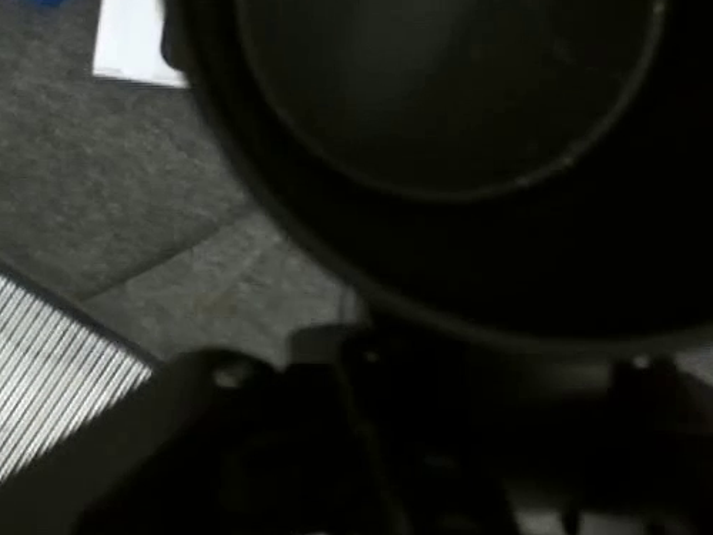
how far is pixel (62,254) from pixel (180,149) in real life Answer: About 1.9 inches apart.
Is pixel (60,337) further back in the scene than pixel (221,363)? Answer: yes
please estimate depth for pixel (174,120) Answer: Looks like 12.6 inches.
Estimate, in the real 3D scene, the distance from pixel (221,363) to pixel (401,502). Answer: I get 1.4 inches.
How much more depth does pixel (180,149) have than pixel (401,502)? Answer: Looks like 8.9 inches.
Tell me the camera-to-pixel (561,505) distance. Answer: 5.2 inches.
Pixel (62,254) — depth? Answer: 12.5 inches.
